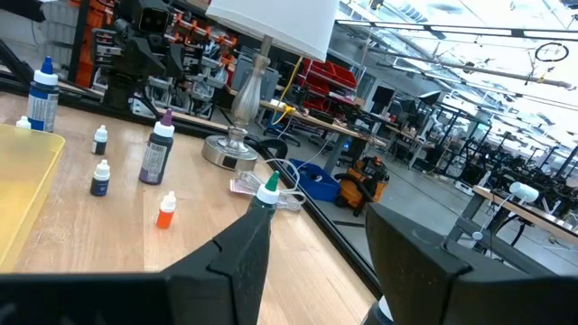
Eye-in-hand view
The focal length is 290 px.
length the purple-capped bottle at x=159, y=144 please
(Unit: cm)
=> 12.0 centimeters
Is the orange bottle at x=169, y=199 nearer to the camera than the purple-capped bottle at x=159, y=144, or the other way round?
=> the orange bottle
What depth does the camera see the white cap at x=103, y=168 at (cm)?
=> 36.7 centimeters
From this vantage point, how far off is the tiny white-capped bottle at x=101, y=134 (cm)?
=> 46.1 centimeters
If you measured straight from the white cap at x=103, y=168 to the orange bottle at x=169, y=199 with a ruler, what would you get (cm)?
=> 9.5 centimeters
